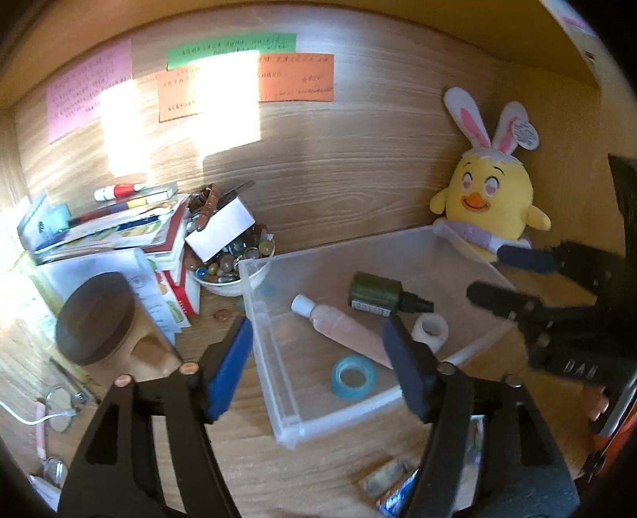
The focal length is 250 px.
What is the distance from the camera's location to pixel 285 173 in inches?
11.72

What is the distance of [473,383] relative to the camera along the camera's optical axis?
6.5cm

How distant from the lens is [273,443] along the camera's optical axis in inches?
6.29

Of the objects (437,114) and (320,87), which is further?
(437,114)

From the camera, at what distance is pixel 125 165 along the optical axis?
8.39 inches

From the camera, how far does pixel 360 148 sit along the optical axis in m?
0.305

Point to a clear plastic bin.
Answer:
(395,395)

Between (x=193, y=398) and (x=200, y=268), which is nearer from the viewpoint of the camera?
(x=193, y=398)

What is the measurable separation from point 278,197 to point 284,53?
0.187 metres

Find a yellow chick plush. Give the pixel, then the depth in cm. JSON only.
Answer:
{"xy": [492, 203], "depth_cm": 27.0}

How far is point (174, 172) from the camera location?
24.6 cm

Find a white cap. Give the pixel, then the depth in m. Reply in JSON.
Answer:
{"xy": [303, 305], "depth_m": 0.254}

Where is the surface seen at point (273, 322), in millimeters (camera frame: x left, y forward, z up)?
(49, 258, -71)

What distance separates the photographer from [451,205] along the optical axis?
1.111 ft

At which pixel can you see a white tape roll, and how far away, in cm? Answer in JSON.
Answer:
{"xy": [430, 330], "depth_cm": 22.8}

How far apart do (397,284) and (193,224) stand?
0.225 m

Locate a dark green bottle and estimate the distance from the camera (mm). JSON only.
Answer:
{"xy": [376, 296], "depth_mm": 247}

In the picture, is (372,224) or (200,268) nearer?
(200,268)

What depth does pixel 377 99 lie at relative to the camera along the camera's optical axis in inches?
10.49

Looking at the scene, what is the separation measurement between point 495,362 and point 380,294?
165mm

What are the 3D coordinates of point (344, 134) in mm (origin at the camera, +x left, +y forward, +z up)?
(-33, 288, 159)

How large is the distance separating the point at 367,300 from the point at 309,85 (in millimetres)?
255

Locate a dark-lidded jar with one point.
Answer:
(96, 319)
